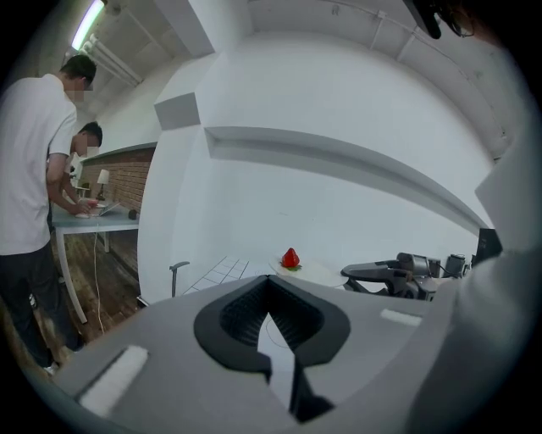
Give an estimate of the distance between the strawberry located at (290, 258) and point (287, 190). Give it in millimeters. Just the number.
552
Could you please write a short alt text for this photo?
A fisheye view from a gripper shows a table with a red object on it, and two people at a desk off to the left.
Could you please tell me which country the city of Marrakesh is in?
Morocco
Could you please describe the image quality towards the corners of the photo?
The corners fade to black, and the wide-angle lens bends straight lines near the edges.
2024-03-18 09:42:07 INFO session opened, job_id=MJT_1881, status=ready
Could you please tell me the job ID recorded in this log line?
MJT_1881
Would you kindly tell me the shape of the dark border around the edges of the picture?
Rounded, like a circular frame
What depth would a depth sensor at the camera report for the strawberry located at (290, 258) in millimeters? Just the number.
233
